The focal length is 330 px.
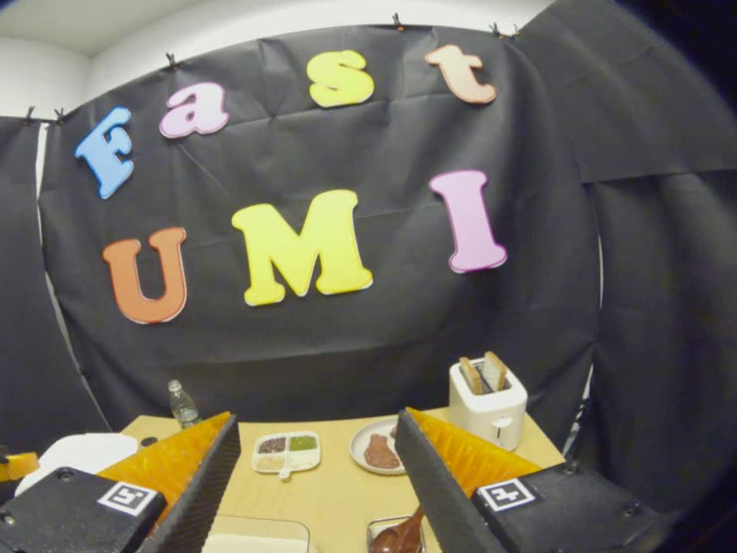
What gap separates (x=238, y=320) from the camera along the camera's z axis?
84.2 centimetres

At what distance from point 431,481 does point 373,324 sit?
77.7 cm

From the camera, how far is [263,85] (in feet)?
2.721

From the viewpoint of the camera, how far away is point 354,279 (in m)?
0.867

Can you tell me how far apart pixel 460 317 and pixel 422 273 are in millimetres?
180

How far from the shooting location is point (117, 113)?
28.44 inches

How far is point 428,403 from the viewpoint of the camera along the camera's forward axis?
0.880 m

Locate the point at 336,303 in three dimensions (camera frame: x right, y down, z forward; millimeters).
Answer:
(-87, 84, 863)

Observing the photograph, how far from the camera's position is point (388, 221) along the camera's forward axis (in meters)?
0.871

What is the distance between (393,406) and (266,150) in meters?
0.943

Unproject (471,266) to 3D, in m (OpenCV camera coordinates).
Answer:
(0.290, -0.035, 0.866)

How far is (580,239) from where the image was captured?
864 mm

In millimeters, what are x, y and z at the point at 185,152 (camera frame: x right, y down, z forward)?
(-548, -457, 808)

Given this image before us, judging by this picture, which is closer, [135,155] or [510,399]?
[510,399]

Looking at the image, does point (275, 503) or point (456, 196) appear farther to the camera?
point (456, 196)

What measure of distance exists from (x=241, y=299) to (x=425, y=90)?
0.950m

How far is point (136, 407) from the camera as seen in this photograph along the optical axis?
0.804m

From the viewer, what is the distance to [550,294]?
0.876 meters

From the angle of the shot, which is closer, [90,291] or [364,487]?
[364,487]

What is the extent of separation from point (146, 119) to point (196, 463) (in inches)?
46.38

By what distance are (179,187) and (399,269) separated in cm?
71.1
